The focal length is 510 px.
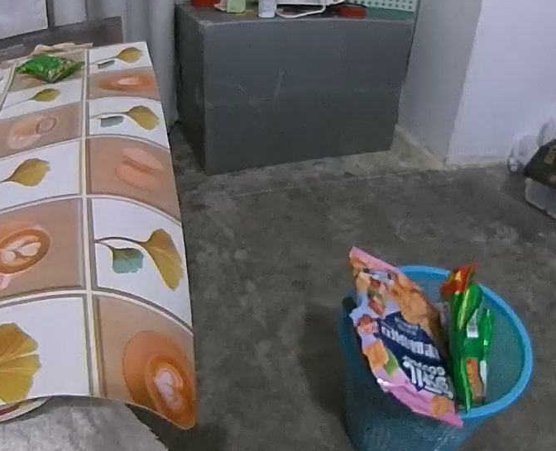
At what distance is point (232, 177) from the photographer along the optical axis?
52.05 inches

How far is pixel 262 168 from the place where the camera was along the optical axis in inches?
53.51

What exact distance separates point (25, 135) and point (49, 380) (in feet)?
0.955

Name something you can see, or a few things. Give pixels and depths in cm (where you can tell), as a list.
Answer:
- pink bag [400,333]: 58.8 cm
- blue mesh trash basket [401,440]
- green wrapper [49,67]: 58.2 cm
- grey cabinet [288,85]: 124.0 cm
- green-red packet [470,333]: 58.1 cm

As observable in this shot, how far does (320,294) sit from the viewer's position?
1.018m

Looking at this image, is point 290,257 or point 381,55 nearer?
point 290,257

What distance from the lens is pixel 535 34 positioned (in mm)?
1280

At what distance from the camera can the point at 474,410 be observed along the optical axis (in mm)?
544

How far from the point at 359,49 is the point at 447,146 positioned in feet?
1.339

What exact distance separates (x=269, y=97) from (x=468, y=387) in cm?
89.0

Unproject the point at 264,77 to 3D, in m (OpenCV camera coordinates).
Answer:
(-0.033, -0.361, 1.201)

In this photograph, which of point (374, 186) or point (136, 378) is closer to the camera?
point (136, 378)

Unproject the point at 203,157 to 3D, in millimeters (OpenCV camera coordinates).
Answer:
(-187, -177, 1293)

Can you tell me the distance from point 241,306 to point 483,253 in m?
0.594

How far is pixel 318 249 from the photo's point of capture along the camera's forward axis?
112.2 centimetres

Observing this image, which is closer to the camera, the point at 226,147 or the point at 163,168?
the point at 163,168

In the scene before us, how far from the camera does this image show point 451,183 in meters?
1.370

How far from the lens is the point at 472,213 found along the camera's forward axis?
1273mm
